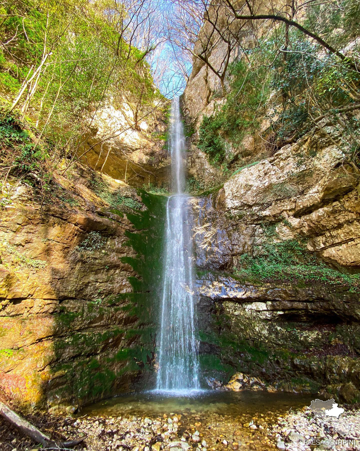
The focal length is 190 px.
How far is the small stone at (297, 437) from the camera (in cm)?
265.0
